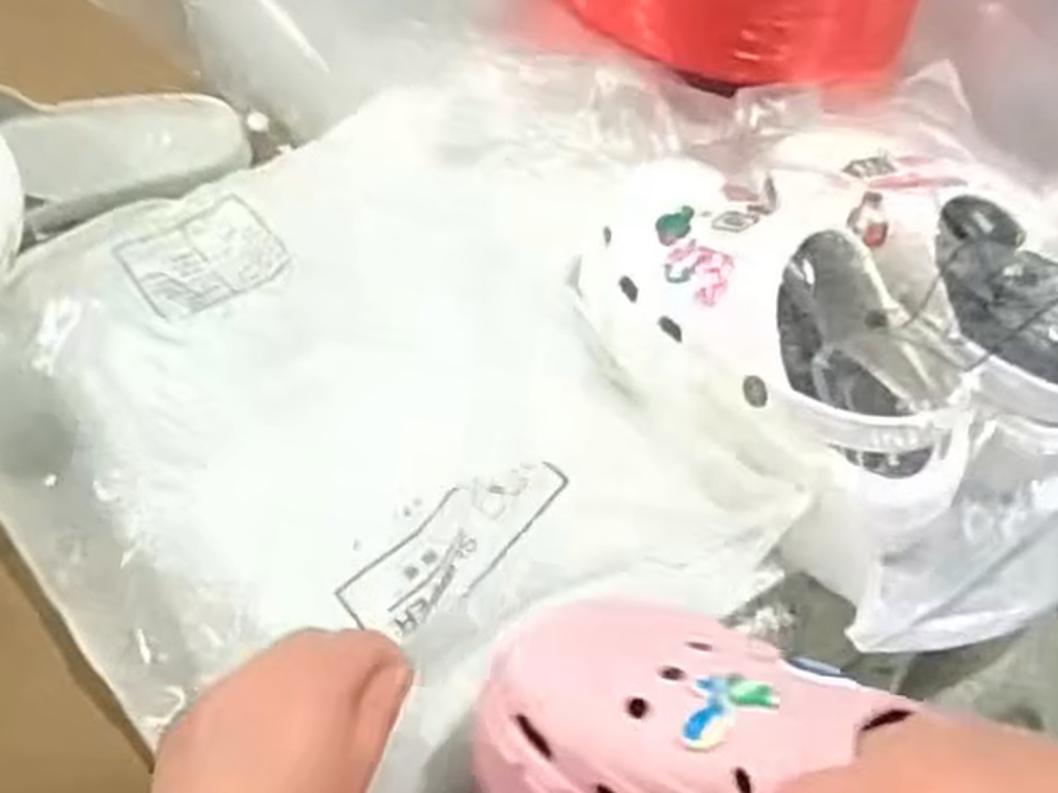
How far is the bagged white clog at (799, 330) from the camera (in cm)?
58.2
